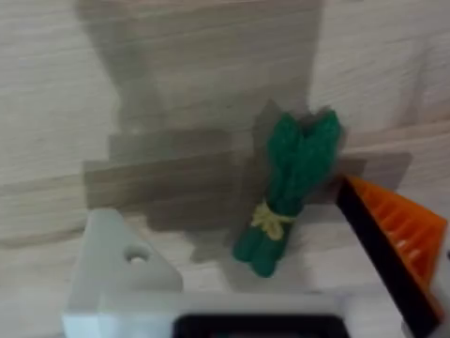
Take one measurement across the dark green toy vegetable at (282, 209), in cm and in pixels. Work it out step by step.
Actual size ~ 9.5 cm
Opposite edges: (261, 276), (313, 115)
Size in pixels = sqrt((313 - 261)**2 + (276 - 115)**2) = 169 px
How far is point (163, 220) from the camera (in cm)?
20.2
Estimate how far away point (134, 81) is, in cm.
15.4
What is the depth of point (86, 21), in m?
0.139
